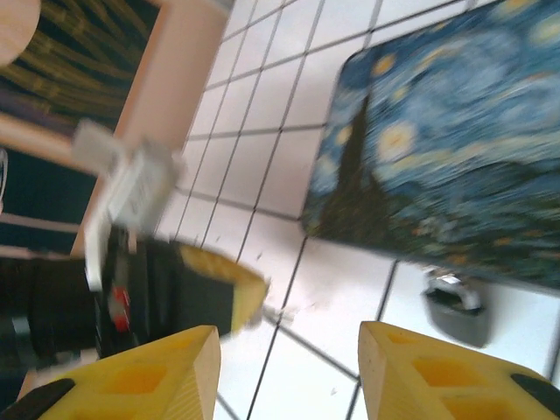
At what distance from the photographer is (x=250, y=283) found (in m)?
0.218

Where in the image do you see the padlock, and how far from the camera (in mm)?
[457, 311], 178 mm

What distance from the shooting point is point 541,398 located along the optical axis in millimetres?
55

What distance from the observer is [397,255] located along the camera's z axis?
0.166 metres

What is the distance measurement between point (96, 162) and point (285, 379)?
0.228m

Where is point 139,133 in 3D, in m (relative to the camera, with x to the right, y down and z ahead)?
(-0.271, -0.155, 0.666)

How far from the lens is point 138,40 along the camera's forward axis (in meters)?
0.649

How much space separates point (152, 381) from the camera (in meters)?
0.071

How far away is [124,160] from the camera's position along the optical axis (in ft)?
0.549

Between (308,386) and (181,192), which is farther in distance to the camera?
(181,192)

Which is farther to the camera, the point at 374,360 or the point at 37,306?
the point at 37,306

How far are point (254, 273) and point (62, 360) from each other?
0.118 meters

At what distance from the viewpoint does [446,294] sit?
0.607 feet

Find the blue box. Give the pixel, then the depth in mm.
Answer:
(455, 149), 156 mm

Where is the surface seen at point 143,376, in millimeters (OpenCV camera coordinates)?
(-29, 34, 72)

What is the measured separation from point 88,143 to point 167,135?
53.6cm

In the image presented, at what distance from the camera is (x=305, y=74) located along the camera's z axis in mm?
406

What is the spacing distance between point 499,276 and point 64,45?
2.341 ft

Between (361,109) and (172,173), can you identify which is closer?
(172,173)
